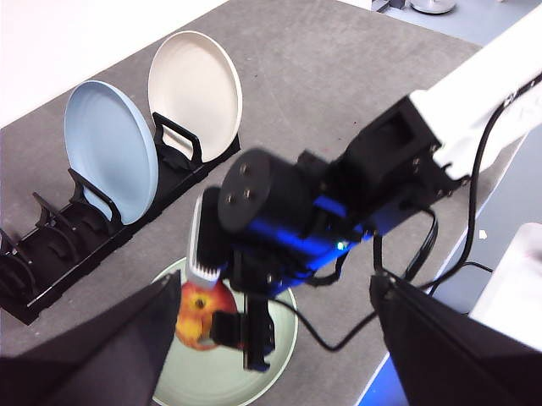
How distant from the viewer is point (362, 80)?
77.7 cm

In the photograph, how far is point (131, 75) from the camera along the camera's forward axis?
83.2cm

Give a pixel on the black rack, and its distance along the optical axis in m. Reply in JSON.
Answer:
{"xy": [50, 254], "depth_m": 0.551}

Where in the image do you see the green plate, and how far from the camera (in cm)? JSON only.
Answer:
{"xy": [212, 377], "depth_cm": 43.9}

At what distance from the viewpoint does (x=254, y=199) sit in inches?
9.33

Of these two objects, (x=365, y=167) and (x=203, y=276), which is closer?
(x=365, y=167)

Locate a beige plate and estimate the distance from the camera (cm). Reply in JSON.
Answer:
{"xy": [196, 83], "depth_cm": 62.4}

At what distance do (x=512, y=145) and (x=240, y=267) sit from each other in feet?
1.901

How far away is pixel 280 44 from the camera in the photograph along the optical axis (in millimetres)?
878

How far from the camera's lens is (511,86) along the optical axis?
0.236 m

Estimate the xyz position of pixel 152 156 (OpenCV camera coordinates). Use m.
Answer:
(-0.158, -0.059, 0.486)

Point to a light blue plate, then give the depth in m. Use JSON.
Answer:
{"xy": [110, 150], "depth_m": 0.561}

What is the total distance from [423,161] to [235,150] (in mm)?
465

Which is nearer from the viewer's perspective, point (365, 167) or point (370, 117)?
point (365, 167)

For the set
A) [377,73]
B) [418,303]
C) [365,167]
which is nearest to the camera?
[418,303]

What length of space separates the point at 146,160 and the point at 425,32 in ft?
2.316

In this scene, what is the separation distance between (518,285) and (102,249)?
55.4cm

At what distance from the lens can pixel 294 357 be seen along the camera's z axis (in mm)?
454

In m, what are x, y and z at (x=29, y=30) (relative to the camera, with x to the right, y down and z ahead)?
(-0.457, -0.321, 0.709)

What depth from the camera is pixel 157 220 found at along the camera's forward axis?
59.0 cm

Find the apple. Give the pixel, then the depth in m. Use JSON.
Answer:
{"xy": [196, 315], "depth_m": 0.306}

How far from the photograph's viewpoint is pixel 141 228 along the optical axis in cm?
58.2
